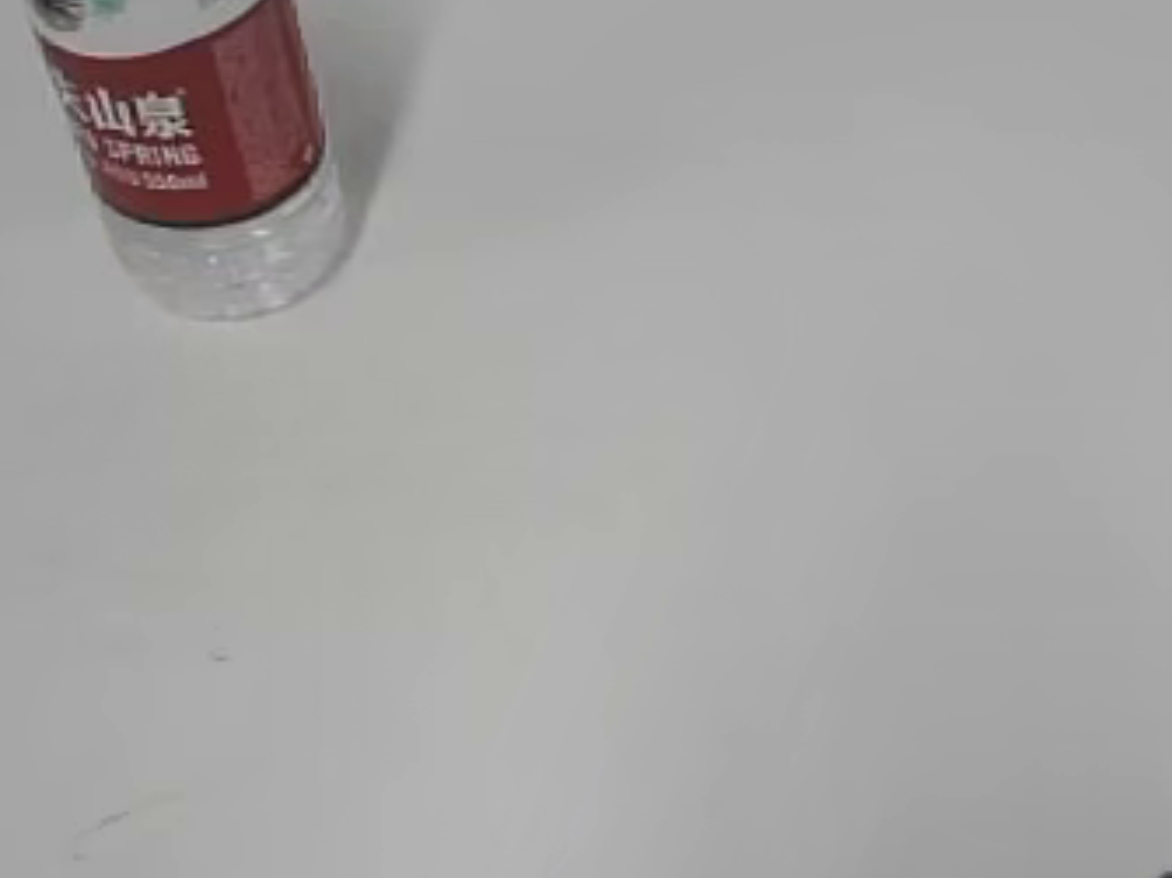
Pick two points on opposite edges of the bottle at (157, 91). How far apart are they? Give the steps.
Real size ≈ 6.1 cm
Opposite edges: (67, 119), (304, 47)
Apparent size = √((304 − 67)² + (119 − 47)²) = 248 px
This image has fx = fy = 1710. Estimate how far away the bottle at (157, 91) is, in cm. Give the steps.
Distance from the camera = focal length × real size ÷ apparent size = 1710 × 6.1 ÷ 248 = 42.1 cm
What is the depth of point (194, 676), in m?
0.404
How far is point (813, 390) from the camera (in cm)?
45.1
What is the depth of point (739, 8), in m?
0.546
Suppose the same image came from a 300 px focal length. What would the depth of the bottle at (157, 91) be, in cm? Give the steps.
Distance from the camera = focal length × real size ÷ apparent size = 300 × 6.1 ÷ 248 = 7.4 cm
